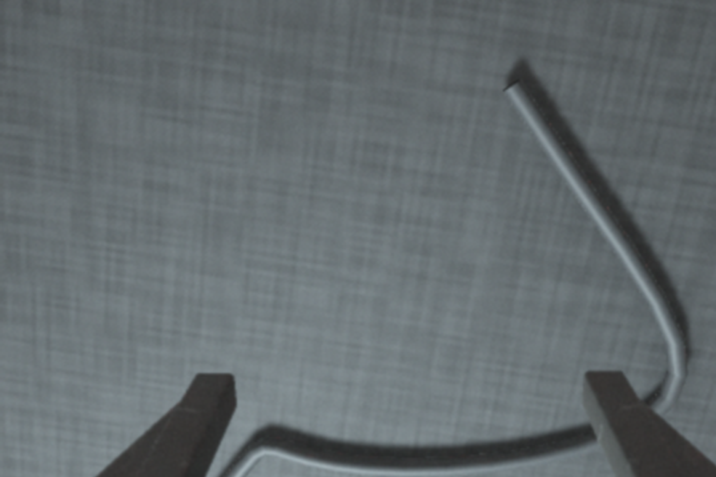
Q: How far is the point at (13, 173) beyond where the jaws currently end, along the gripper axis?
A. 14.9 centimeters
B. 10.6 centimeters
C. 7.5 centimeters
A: B.
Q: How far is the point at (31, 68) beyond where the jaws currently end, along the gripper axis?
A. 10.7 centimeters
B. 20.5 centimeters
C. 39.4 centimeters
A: A.
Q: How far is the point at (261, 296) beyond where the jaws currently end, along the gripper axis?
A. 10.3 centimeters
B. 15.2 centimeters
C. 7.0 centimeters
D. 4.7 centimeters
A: A.
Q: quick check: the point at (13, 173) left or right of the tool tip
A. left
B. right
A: A.
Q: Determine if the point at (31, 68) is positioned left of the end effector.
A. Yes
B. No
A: A.
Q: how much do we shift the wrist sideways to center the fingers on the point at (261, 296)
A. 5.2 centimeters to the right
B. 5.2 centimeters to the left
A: B.
